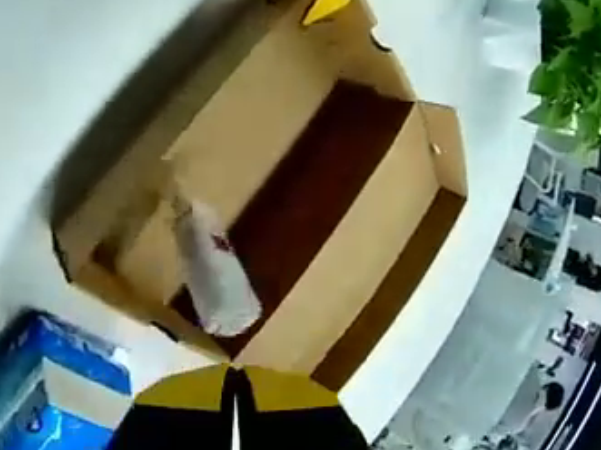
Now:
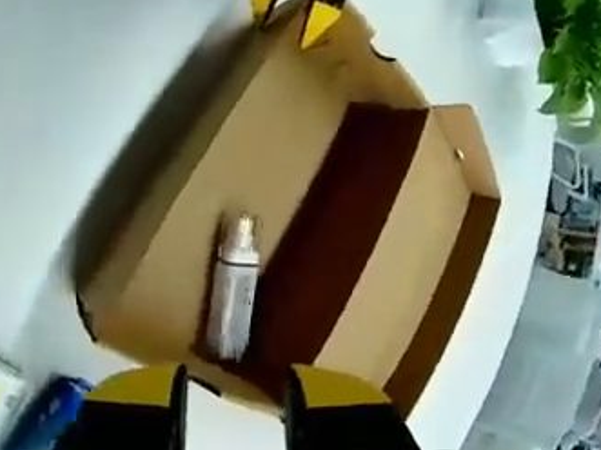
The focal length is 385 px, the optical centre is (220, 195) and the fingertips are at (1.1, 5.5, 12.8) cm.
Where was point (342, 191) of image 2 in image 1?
[317, 163]
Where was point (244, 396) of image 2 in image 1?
[199, 344]
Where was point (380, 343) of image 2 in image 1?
[328, 313]
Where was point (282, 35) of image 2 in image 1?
[288, 11]
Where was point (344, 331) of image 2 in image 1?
[296, 298]
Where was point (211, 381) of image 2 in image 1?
[170, 328]
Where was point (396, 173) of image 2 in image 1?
[372, 156]
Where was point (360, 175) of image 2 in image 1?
[337, 151]
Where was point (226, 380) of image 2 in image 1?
[184, 327]
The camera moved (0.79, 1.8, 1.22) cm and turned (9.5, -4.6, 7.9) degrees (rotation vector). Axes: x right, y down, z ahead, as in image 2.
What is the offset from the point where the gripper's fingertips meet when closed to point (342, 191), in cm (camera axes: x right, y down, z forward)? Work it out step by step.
In image 1: (317, 163)
Lens distortion: small
With the camera's turn undone = (317, 163) rotated by (-9.5, 4.6, -7.9) degrees = (349, 211)
Parallax in y = 211 - 191 = 20 px
Pixels from centre = 211 - 195 = 16 px
Depth = (focal length * move down - pixels from centre * move ahead) / parallax = (385 * 1.8 - 16 * 1.22) / 20 = (693 - 19.52) / 20 = 673.48 / 20 = 33.7 cm
Right of the camera ≈ 11.0 cm
Down from the camera ≈ -0.4 cm
From the fingertips = (right, down, depth) - fingertips = (11.0, -0.4, 33.7) - (1.1, 5.5, 12.8) = (9.9, -5.9, 20.9) cm
Is that point where the fingertips would close? no
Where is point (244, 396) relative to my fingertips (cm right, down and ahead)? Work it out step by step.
In image 1: (199, 344)
Lens distortion: too large to triangulate
Depth ≈ 23.6 cm
Right of the camera ≈ 1.6 cm
Down from the camera ≈ 13.7 cm
From the fingertips = (right, down, depth) - fingertips = (1.6, 13.7, 23.6) - (1.1, 5.5, 12.8) = (0.5, 8.2, 10.8) cm
Is that point where the fingertips would close? no
